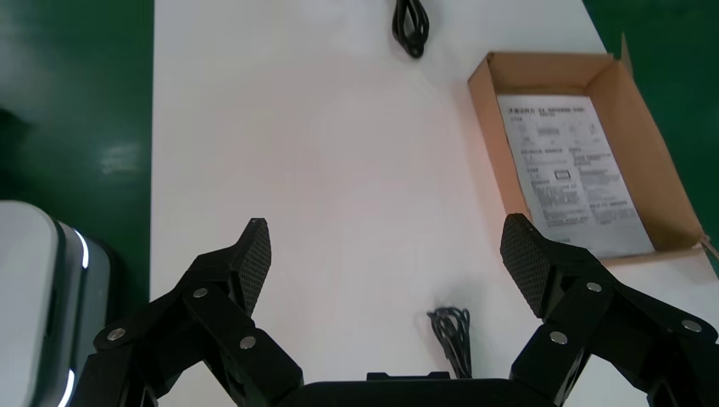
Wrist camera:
In this image, which is closer: the point at (40, 270) or the point at (454, 172)? Use a full sentence. Between the point at (454, 172) and the point at (40, 270), the nearer to the camera turns out to be the point at (454, 172).
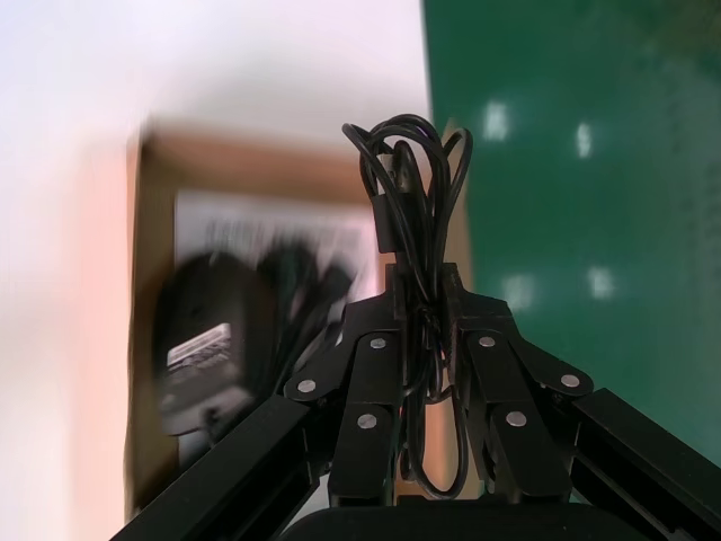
In this image, which is closer: the point at (300, 239) or the point at (113, 363)? Use a full sentence. Between the point at (113, 363) and the point at (300, 239), the nearer to the camera turns out to be the point at (113, 363).
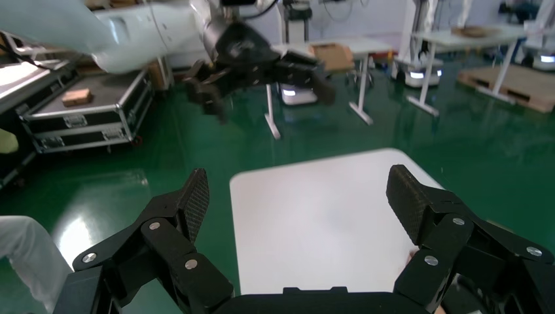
In this image, which is closer: the point at (388, 251) or the point at (94, 180)? Use a full sentence. Between the point at (94, 180) and the point at (388, 251), the nearer to the camera turns out to be the point at (388, 251).
